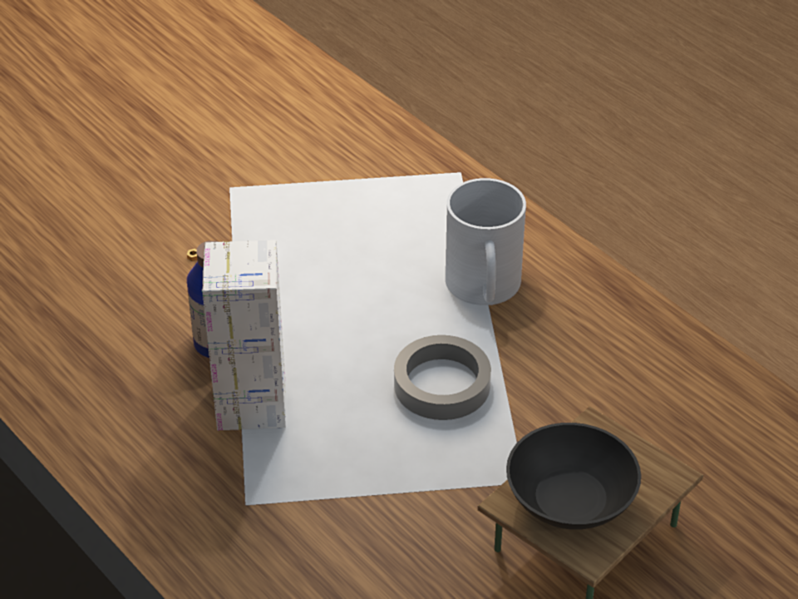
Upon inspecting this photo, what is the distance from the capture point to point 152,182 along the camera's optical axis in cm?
206.9

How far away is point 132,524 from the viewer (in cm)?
168.2

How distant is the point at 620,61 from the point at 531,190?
0.447 meters

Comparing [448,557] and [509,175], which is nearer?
[448,557]

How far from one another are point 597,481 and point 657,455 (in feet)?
0.235

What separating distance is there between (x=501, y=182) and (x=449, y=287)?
13.2 cm

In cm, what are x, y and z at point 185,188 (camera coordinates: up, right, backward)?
(13.3, -25.5, -206.1)

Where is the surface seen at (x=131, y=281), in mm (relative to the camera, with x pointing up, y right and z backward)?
(20, -301, -1940)

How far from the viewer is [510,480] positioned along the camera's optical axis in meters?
1.581

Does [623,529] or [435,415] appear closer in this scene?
[623,529]

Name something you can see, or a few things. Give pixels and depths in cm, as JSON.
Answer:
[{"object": "mug", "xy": [485, 250], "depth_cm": 185.6}]

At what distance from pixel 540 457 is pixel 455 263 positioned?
1.073ft

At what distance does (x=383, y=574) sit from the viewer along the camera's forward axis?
1.638 m

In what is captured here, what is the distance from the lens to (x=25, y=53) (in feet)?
7.433

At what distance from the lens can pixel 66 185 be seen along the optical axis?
6.777ft

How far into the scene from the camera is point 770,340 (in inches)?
110.57

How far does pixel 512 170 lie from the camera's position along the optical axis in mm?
3133

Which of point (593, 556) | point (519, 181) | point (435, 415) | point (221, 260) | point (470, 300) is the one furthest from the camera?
point (519, 181)
